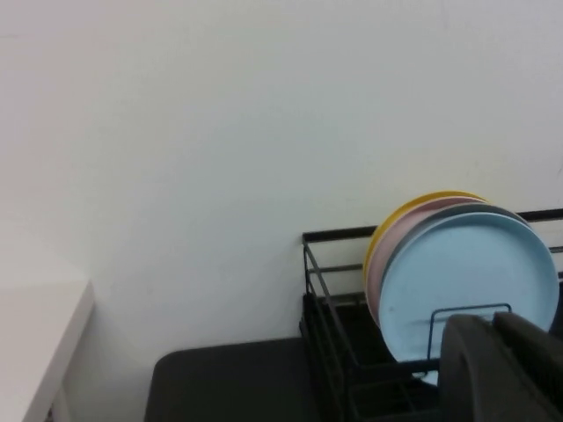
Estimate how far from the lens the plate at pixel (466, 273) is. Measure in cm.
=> 58.8 cm.
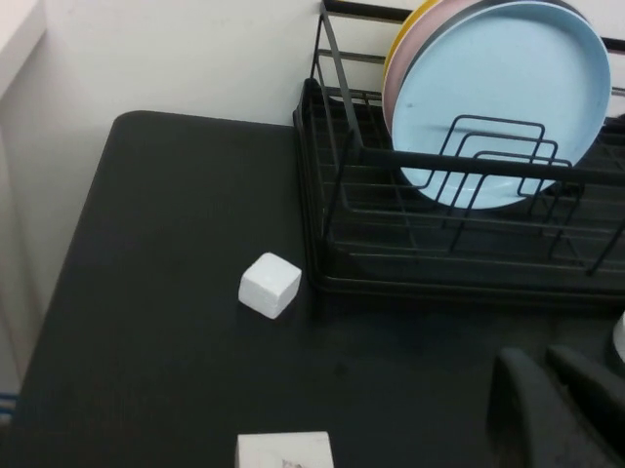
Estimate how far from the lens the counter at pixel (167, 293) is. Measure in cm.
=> 45.8 cm.
